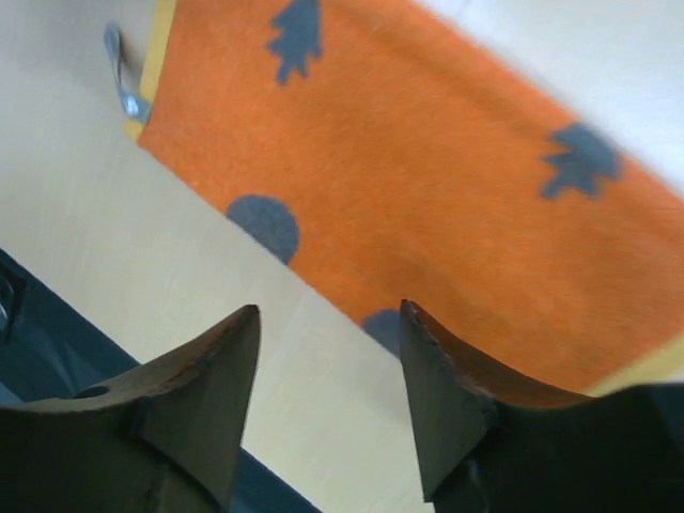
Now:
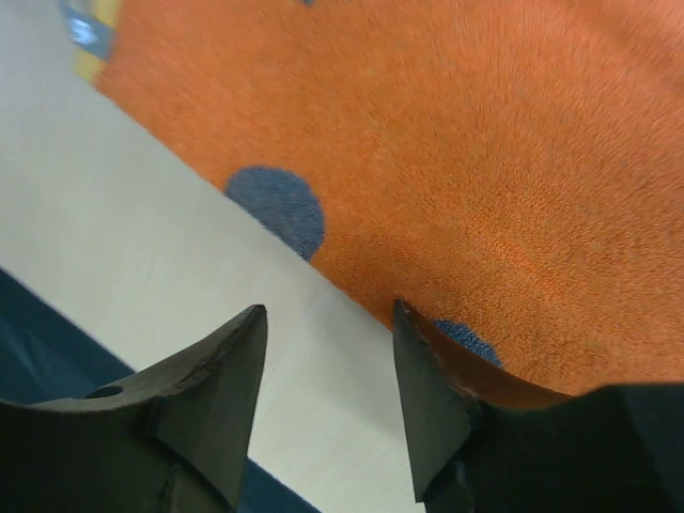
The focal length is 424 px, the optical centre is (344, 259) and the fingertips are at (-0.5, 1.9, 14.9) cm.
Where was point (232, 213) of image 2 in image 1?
[231, 231]
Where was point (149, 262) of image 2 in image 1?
[168, 277]
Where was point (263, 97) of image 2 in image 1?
[256, 147]
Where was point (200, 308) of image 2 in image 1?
[209, 313]
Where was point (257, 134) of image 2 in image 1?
[251, 172]
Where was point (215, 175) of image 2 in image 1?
[219, 203]
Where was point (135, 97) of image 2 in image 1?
[164, 149]
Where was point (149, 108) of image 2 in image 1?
[174, 156]
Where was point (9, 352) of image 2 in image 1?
[47, 361]
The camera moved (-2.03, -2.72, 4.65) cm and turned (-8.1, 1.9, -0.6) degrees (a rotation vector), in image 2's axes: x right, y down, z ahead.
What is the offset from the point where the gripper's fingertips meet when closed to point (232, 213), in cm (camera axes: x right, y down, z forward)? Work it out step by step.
In image 1: (231, 231)
Lens distortion: small
With the camera's turn undone = (231, 231) rotated by (8.1, -1.9, 0.6) degrees = (214, 168)
Disparity in y = 168 − 213 = -45 px
Pixels from centre = 168 − 259 = -91 px
Depth = (focal length × move down − pixels from centre × move ahead) / disparity = (424 × (-2.72) − (-91) × 4.65) / (-45) = (-1153.28 − (-423.15)) / (-45) = -730.13 / (-45) = 16.2 cm
Right of the camera = (x − centre x) × depth / focal length = (232 − 344) × 16.2 / 424 = -4.3 cm
Down from the camera = (y − centre y) × depth / focal length = (213 − 259) × 16.2 / 424 = -1.8 cm
From the fingertips = (right, down, depth) − fingertips = (-4.3, -1.8, 16.2) − (-0.5, 1.9, 14.9) = (-3.8, -3.7, 1.3) cm
If I closed now, would that point be between the fingertips? no
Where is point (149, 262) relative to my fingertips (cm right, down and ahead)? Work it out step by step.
In image 1: (168, 277)
Lens distortion: small
With the camera's turn undone = (168, 277) rotated by (8.1, -1.9, 0.6) degrees = (151, 215)
Disparity in y = 215 − 262 = -47 px
Pixels from centre = 215 − 259 = -44 px
Depth = (focal length × move down − pixels from centre × move ahead) / disparity = (424 × (-2.72) − (-44) × 4.65) / (-47) = (-1153.28 − (-204.6)) / (-47) = -948.68 / (-47) = 20.2 cm
Right of the camera = (x − centre x) × depth / focal length = (149 − 344) × 20.2 / 424 = -9.3 cm
Down from the camera = (y − centre y) × depth / focal length = (262 − 259) × 20.2 / 424 = 0.1 cm
From the fingertips = (right, down, depth) − fingertips = (-9.3, 0.1, 20.2) − (-0.5, 1.9, 14.9) = (-8.8, -1.8, 5.3) cm
If I closed now, would that point be between the fingertips? no
